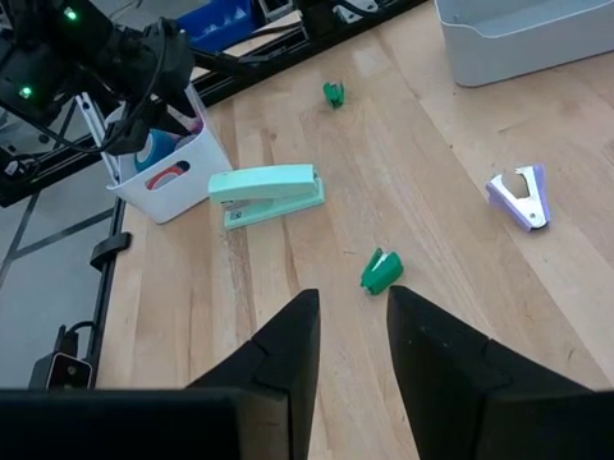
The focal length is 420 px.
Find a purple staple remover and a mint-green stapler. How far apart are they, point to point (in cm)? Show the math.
Purple staple remover: pixel (527, 208), depth ≈ 33.3 cm
Mint-green stapler: pixel (265, 192), depth ≈ 42.9 cm
Gap across the image ≈ 22.3 cm
Depth gap = 42.9 − 33.3 = 9.6 cm
Total distance = √(gap across the image² + depth gap²) = √(22.3² + 9.6²) = 24.3 cm
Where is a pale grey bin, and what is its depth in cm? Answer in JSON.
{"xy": [512, 37], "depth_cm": 40.5}
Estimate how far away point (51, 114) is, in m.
0.403
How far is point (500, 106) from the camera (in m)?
0.429
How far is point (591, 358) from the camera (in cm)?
26.7
